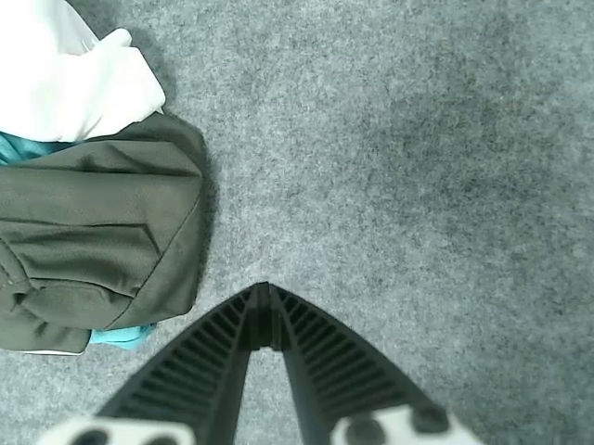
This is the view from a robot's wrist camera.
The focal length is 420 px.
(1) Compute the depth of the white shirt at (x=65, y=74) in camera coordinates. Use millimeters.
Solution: 195mm
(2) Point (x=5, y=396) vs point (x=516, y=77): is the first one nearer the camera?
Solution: nope
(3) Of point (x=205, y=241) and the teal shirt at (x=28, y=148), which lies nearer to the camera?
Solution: the teal shirt at (x=28, y=148)
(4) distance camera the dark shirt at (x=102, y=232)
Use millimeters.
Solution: 200mm
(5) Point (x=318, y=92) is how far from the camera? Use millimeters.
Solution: 221mm
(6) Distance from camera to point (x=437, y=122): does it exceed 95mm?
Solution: yep
